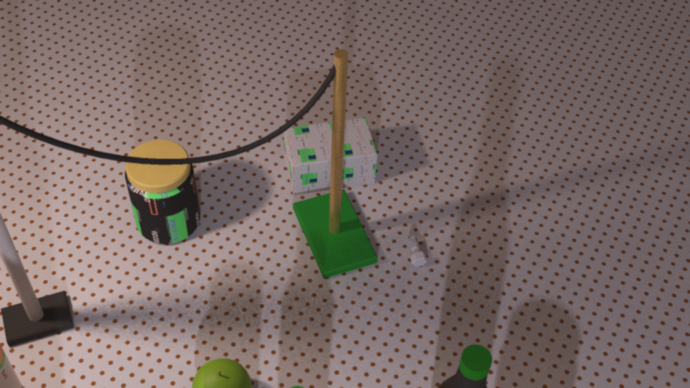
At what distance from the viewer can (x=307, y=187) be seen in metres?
1.289

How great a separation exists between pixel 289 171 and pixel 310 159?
0.197ft

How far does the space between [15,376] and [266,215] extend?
1.279 ft

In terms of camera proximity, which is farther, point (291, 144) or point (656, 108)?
point (656, 108)

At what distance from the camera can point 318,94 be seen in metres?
1.024

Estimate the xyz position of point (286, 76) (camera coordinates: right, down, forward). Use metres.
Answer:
(-0.092, -0.186, 1.445)

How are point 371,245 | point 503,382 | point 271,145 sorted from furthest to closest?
point 271,145 → point 371,245 → point 503,382

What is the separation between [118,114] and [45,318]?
0.368m

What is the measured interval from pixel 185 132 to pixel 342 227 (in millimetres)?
296

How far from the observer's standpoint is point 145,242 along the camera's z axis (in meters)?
1.237

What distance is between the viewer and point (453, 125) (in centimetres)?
139.0

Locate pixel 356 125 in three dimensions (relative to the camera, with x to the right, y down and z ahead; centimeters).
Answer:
(1.6, -9.8, 129.7)

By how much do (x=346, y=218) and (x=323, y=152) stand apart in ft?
0.319

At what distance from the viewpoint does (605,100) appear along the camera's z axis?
143.5 centimetres

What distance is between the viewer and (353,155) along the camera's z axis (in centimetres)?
126.1

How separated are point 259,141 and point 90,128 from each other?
1.386 ft

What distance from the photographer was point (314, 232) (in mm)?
1238

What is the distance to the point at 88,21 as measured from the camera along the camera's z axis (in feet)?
4.960

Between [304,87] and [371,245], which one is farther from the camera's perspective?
[304,87]

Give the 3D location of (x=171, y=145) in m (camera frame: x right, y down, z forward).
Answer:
(-0.225, -0.062, 1.182)

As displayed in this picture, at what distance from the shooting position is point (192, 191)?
119.1 centimetres

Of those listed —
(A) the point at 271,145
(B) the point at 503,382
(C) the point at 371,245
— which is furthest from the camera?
(A) the point at 271,145

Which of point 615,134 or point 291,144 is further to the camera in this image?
point 615,134
